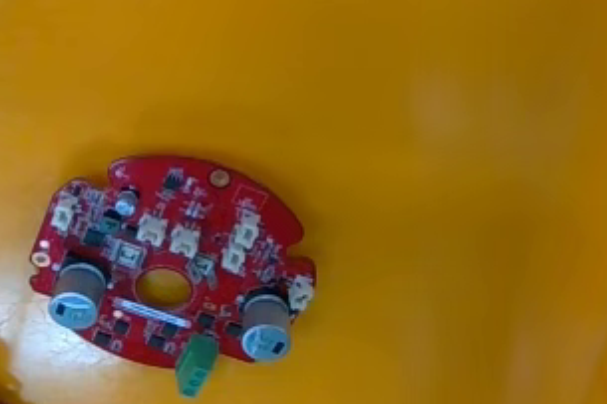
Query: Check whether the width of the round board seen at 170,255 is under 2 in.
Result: no
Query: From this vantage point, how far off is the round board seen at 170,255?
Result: around 254 mm
